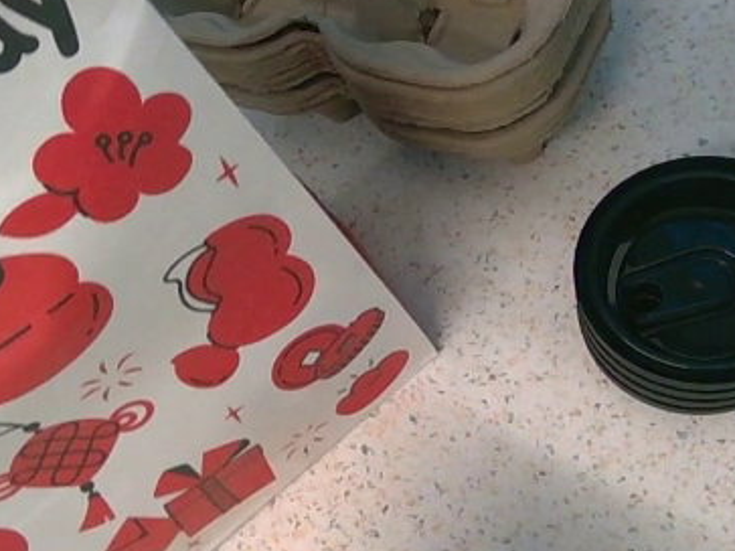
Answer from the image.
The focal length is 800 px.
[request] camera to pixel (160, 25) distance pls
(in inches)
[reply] Around 7.2 inches
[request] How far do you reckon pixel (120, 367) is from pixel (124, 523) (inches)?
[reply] Around 3.6 inches
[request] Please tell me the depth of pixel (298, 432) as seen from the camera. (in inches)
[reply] Around 13.3 inches
